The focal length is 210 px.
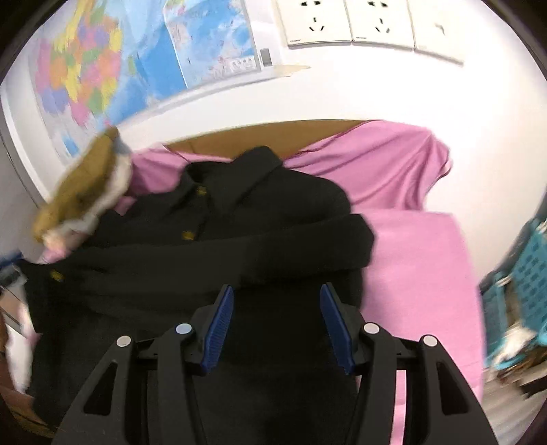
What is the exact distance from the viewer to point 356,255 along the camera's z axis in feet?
0.499

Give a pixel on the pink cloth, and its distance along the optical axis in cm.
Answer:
[420,274], 15.1 cm

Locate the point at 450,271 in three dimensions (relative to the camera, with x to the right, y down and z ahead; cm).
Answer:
(16.7, 3.6, 14.3)

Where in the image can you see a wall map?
(103, 69)

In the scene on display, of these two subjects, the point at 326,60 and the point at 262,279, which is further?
the point at 326,60

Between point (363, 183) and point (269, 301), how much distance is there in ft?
0.738

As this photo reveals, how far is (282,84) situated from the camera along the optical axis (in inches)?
9.42

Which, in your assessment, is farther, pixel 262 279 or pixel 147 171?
pixel 147 171

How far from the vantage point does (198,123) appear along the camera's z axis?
0.314 m

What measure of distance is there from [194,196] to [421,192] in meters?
0.323

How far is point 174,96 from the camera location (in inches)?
10.96

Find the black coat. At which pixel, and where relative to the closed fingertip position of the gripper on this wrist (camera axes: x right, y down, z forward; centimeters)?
[240, 219], offset (-3.6, -5.2, 9.2)

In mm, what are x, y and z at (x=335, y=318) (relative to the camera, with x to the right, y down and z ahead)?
(29, 39, 88)

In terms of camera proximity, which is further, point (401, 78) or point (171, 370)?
point (401, 78)

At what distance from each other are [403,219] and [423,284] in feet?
0.267

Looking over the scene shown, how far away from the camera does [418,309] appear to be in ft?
0.428

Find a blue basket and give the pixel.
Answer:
(526, 274)

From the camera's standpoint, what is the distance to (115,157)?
1.143ft

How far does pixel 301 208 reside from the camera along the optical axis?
0.207 metres

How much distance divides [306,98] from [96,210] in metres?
0.430

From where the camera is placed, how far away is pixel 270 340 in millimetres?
136
